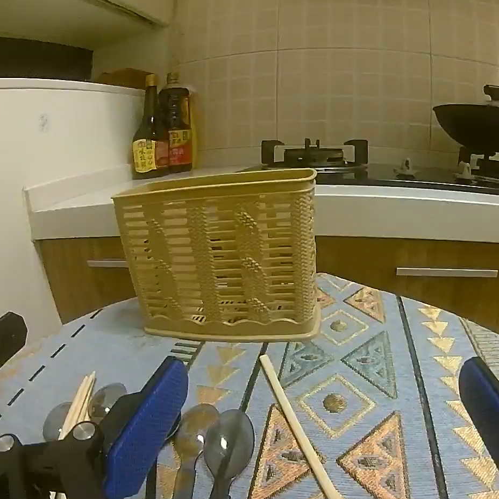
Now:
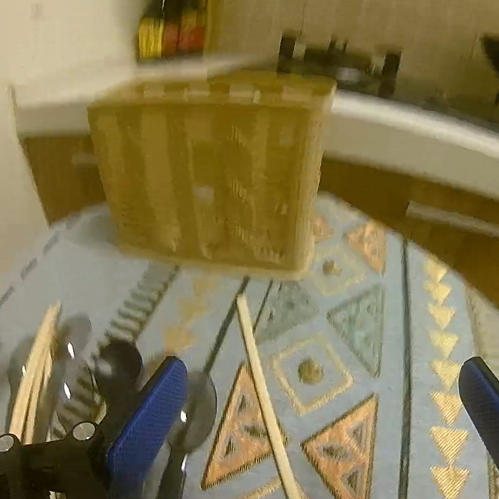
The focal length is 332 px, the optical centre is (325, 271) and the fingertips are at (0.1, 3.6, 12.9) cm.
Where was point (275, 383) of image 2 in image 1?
[304, 416]
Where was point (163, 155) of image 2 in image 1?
[185, 239]
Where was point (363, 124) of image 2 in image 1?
[344, 202]
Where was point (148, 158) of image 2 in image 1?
[171, 243]
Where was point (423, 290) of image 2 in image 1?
[423, 327]
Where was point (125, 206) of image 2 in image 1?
[151, 288]
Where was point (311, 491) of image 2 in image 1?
[353, 498]
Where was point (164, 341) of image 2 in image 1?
[198, 398]
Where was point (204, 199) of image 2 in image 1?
[222, 277]
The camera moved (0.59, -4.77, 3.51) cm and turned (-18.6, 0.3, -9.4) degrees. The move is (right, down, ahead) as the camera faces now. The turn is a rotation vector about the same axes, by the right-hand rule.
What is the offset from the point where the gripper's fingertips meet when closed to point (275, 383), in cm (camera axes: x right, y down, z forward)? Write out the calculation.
Match in image 1: (304, 416)
Lens distortion: noticeable, but triangulation still works here
With the camera's turn undone = (304, 416) rotated by (18.6, -0.3, 9.4) degrees = (291, 296)
Disparity in y = 296 - 383 = -87 px
Pixels from centre = 296 - 271 = 25 px
Depth = (focal length * move down - pixels from centre * move ahead) / disparity = (332 * (-4.77) - 25 * 3.51) / (-87) = (-1583.64 - 87.75) / (-87) = -1671.39 / (-87) = 19.2 cm
Right of the camera ~ -3.1 cm
Down from the camera ~ 6.8 cm
From the fingertips = (right, down, depth) - fingertips = (-3.1, 6.8, 19.2) - (0.1, 3.6, 12.9) = (-3.2, 3.2, 6.3) cm
Between the fingers? no
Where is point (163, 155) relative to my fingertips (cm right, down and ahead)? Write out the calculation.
Match in image 1: (185, 239)
Lens distortion: too large to triangulate
Estimated depth ~ 19.9 cm
Right of the camera ~ -11.2 cm
Down from the camera ~ -8.0 cm
From the fingertips = (right, down, depth) - fingertips = (-11.2, -8.0, 19.9) - (0.1, 3.6, 12.9) = (-11.3, -11.6, 7.0) cm
Between the fingers? no
